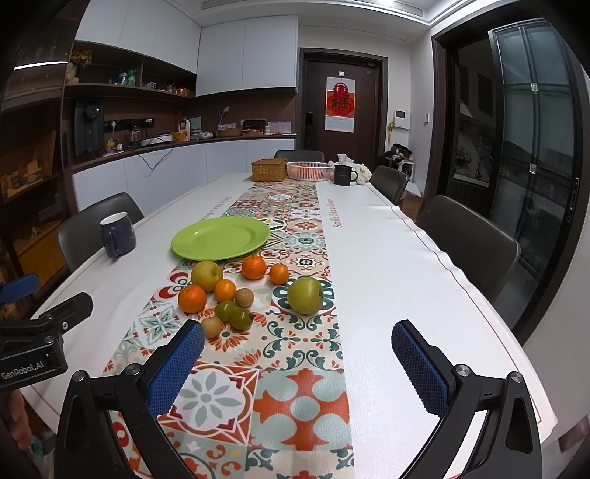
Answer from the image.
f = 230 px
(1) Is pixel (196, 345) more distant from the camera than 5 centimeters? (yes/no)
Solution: yes
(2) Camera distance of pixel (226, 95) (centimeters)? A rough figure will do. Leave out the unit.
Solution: 185
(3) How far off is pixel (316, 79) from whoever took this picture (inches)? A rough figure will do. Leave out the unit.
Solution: 79
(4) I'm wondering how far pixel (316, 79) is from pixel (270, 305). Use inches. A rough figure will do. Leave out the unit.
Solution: 105
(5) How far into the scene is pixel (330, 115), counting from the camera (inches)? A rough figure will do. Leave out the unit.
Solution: 87
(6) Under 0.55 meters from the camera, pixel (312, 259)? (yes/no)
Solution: yes
